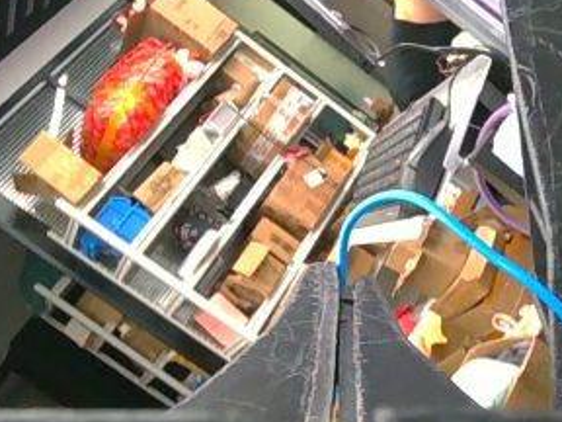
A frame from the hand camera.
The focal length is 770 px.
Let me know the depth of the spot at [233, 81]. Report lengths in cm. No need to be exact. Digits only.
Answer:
434
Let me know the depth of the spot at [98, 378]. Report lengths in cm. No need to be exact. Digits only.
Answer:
431
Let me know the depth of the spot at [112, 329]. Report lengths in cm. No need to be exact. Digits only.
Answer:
428
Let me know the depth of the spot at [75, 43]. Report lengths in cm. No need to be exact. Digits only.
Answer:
446
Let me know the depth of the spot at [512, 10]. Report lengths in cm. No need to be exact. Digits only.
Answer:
17
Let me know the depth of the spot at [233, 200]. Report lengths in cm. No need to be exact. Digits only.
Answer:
414
